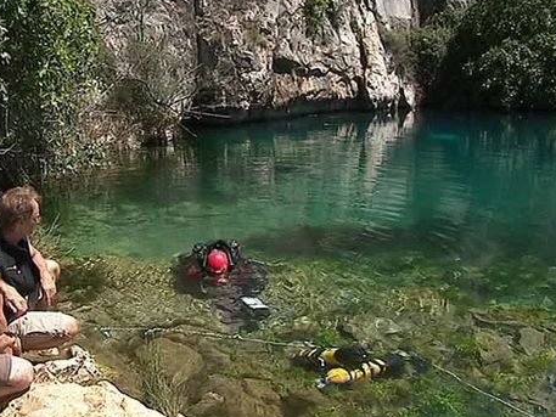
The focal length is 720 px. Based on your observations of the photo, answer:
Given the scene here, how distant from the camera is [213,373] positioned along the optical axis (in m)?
6.97

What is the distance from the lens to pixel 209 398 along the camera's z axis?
647 centimetres

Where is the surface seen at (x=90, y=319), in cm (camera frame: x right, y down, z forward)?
(-211, 125, 807)

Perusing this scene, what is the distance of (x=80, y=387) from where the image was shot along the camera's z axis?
4.62 metres

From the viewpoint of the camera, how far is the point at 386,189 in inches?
630

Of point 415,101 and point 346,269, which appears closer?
point 346,269

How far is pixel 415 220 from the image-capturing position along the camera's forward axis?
13.3 metres

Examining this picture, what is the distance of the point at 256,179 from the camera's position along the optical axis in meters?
16.9

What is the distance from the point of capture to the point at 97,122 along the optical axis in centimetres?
1888

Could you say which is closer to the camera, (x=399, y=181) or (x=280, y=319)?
(x=280, y=319)

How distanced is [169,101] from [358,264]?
12170 mm

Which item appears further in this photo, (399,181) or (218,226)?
(399,181)

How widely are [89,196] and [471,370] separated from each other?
9.27m

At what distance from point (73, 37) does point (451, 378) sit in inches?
324

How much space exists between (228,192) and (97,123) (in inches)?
213

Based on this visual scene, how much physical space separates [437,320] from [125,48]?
15.2 meters

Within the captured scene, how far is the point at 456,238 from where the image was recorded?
12202mm

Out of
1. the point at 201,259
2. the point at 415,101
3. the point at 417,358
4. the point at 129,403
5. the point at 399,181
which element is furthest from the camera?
the point at 415,101

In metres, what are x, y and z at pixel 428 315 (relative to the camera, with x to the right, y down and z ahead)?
(1.79, 1.27, 8.68)

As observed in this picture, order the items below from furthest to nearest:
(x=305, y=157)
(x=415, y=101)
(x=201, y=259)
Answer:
(x=415, y=101)
(x=305, y=157)
(x=201, y=259)

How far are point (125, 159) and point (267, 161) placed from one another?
373 centimetres

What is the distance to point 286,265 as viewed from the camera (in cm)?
1032

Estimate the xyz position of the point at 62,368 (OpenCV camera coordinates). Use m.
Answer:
(-1.57, 1.17, 5.22)
